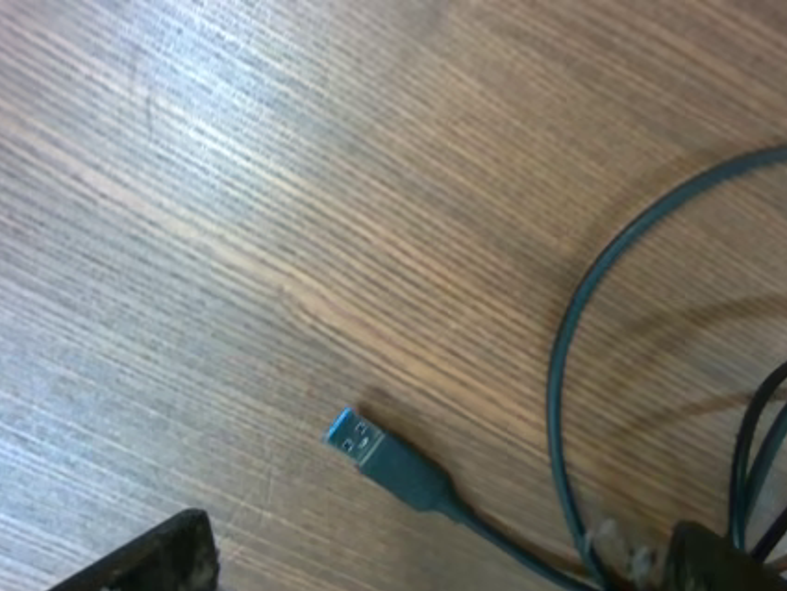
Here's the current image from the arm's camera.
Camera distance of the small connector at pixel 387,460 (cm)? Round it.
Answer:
It's about 17cm away.
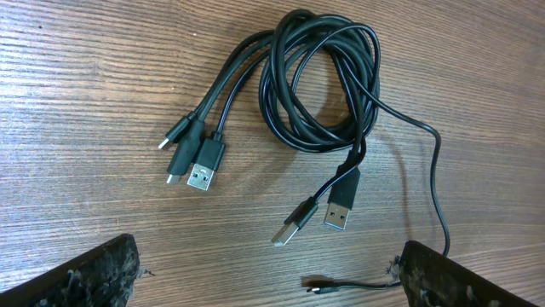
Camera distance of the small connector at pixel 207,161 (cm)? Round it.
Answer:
It's about 16cm away.
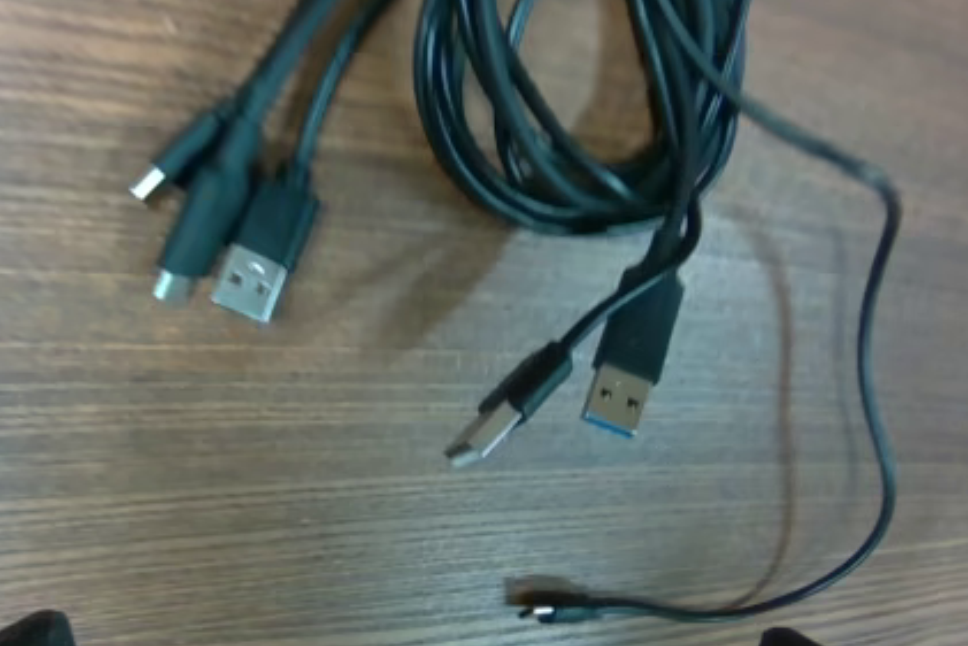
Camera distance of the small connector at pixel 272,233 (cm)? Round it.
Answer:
It's about 15cm away.
